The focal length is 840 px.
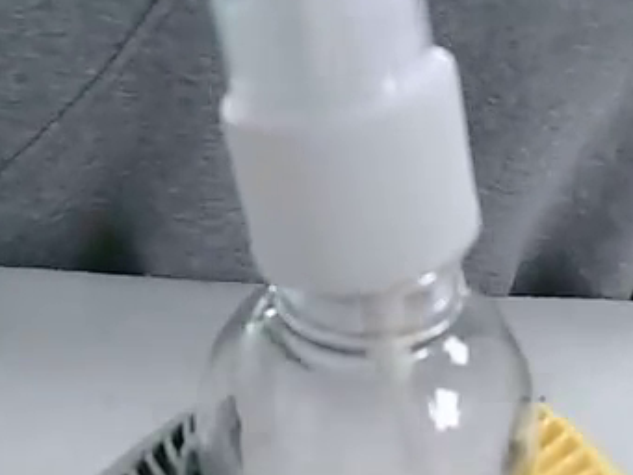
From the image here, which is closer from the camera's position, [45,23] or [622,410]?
[45,23]

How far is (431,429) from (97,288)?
1.015ft

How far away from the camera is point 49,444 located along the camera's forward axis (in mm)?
312

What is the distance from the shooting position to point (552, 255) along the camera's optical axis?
1.437 ft

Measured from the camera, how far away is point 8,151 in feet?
1.180

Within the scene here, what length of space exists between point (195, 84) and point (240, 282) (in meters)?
0.107

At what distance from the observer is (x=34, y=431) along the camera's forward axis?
31.5 centimetres

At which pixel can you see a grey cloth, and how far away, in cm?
(15, 60), 33.4 cm

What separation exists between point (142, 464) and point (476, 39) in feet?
0.867

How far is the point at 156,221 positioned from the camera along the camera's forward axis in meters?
0.379

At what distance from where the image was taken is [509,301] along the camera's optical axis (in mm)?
430

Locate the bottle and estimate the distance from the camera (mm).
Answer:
[366,453], 94 mm

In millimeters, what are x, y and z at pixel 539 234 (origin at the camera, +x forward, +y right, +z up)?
(426, 114, 1)

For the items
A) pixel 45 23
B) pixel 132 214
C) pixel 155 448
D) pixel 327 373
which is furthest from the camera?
pixel 132 214

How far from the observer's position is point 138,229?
0.384 meters

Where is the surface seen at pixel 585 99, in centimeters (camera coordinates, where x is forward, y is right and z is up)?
(36.0, 11.5, 5.9)

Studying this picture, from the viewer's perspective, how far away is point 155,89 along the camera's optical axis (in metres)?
0.339

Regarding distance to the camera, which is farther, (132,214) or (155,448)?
(132,214)

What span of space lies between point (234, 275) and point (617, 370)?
0.191 meters
